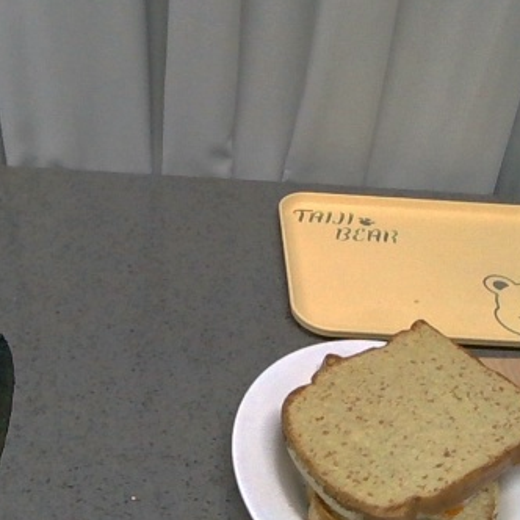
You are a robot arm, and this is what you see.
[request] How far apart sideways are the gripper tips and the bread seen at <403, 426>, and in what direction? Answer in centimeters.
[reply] 10 to the right
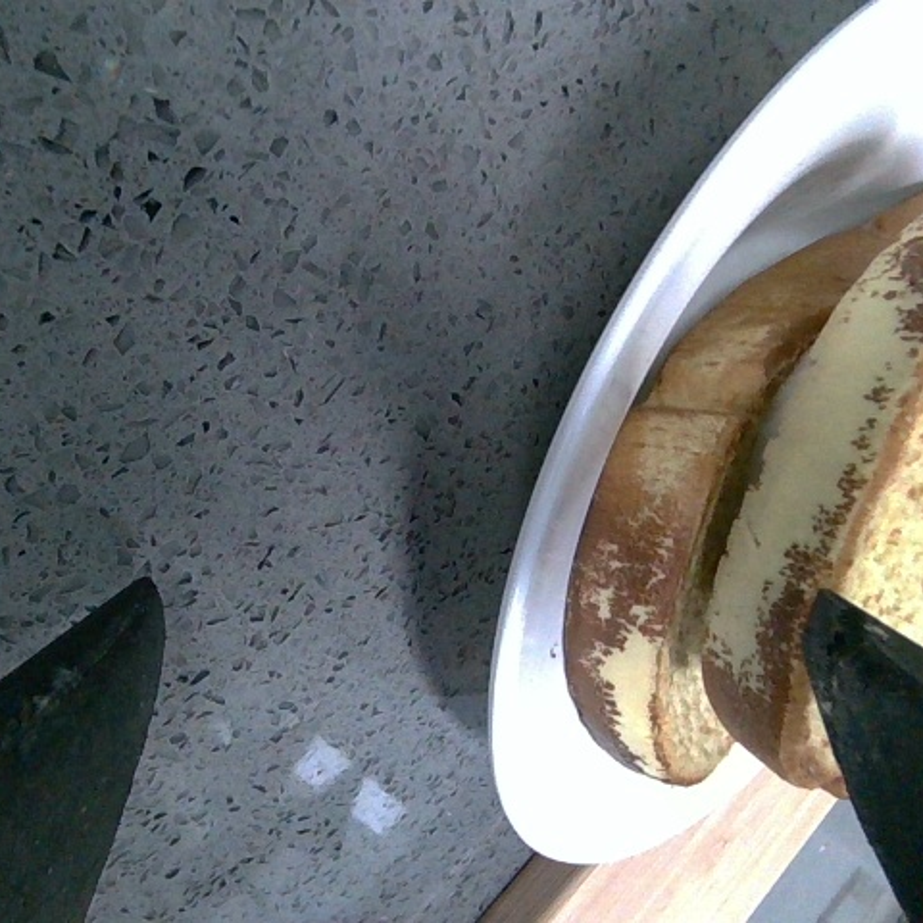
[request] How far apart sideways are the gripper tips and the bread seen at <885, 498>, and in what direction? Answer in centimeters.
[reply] 6 to the right
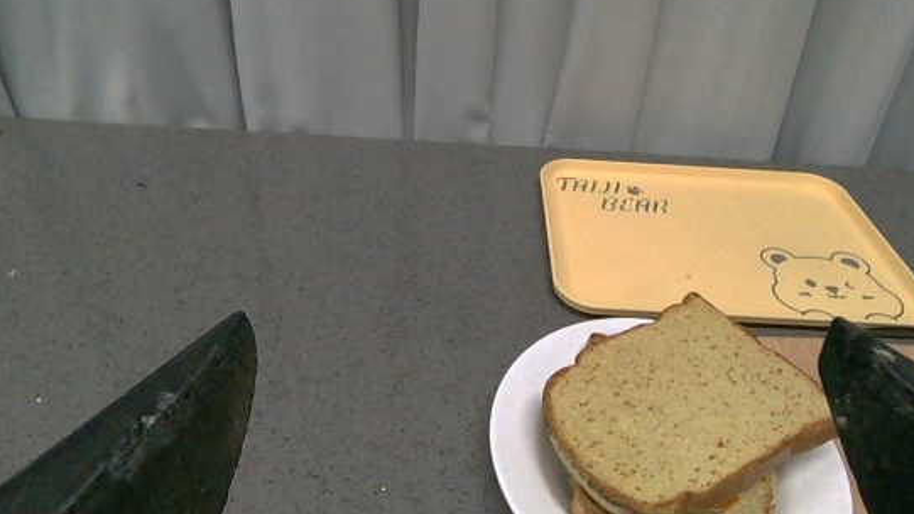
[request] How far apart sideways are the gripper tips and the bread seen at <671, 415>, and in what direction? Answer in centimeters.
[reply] 10 to the right
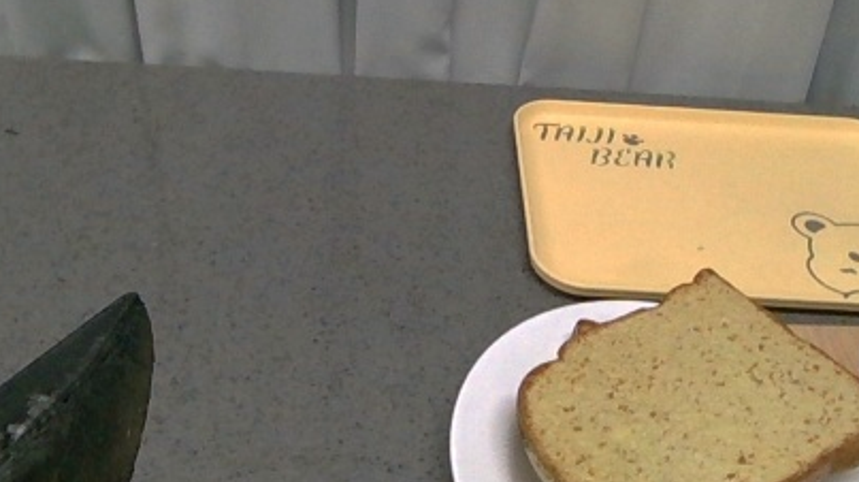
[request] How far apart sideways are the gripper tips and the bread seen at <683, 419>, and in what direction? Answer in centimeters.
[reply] 10 to the right
